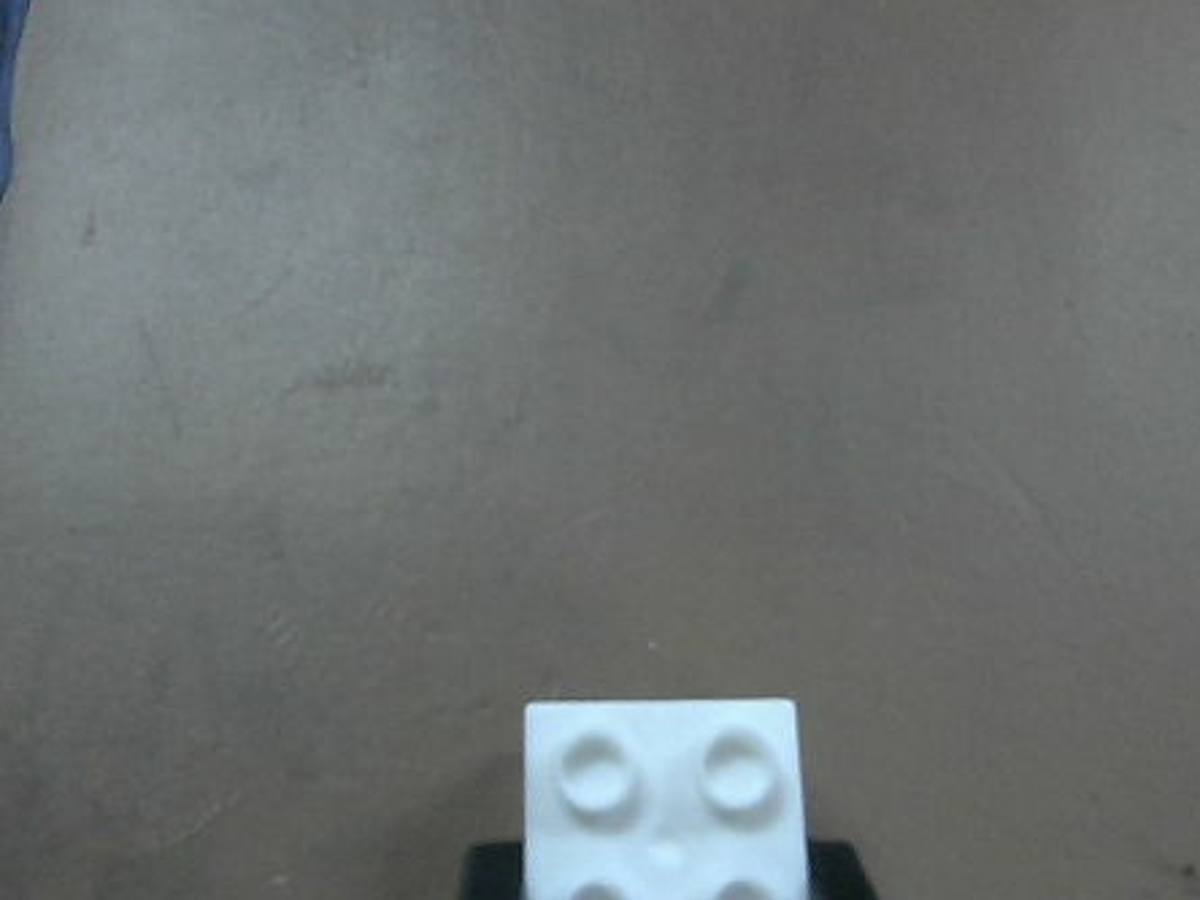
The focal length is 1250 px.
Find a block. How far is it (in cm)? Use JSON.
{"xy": [666, 847], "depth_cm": 14.3}
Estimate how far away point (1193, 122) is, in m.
0.203
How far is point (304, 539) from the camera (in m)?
0.176
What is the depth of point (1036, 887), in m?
0.165
